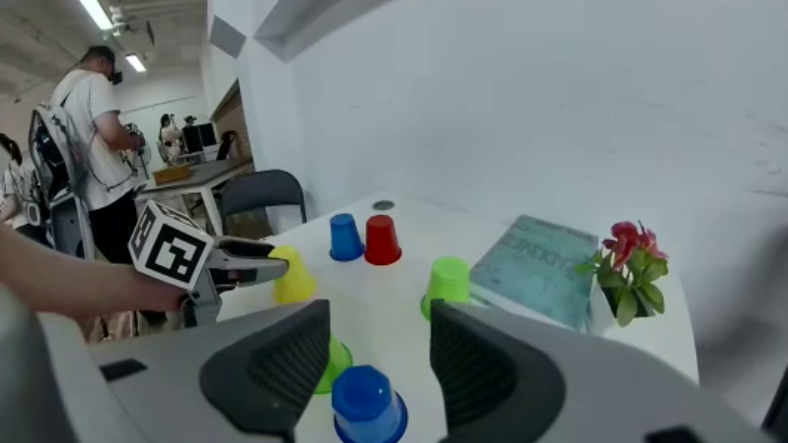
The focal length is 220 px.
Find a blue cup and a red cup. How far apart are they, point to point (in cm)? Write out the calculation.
Blue cup: pixel (345, 239), depth ~ 41.5 cm
Red cup: pixel (384, 252), depth ~ 39.9 cm
Offset in the image plane ~ 7.5 cm
Depth offset = 41.5 - 39.9 = 1.6 cm
Distance = sqrt(offset in the image plane**2 + depth offset**2) = sqrt(7.5**2 + 1.6**2) = 7.7 cm
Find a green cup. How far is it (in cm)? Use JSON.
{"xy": [451, 273], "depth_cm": 26.1}
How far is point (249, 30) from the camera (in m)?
0.895
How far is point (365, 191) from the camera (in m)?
0.866
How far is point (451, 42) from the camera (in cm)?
43.8
